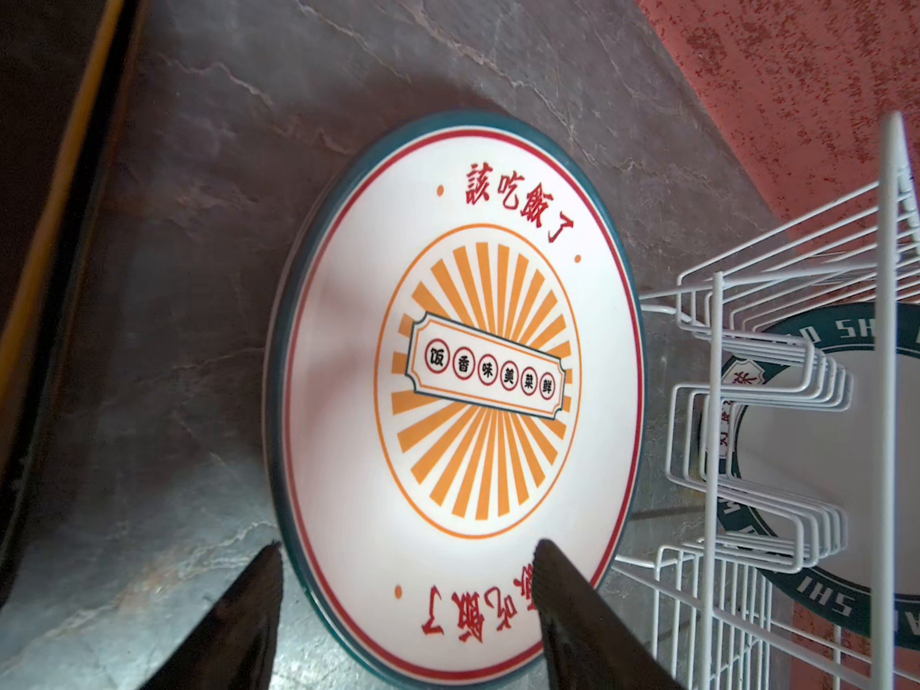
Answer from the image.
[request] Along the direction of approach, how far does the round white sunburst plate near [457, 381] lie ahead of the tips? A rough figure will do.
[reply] 7 cm.
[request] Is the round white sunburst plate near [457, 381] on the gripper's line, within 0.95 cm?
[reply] No.
